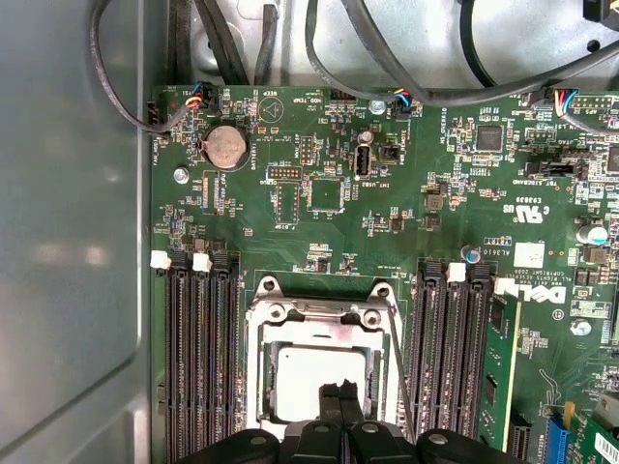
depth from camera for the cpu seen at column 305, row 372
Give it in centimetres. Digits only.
18.5
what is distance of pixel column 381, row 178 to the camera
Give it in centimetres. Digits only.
18.1
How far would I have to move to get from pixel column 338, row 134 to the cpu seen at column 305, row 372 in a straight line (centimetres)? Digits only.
11.5
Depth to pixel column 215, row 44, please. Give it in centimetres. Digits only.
19.2
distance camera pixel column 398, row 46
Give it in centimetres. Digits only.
18.8
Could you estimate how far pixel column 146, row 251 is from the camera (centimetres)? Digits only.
19.3
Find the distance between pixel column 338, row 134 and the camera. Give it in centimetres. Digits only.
18.1
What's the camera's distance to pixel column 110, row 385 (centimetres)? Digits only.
17.1
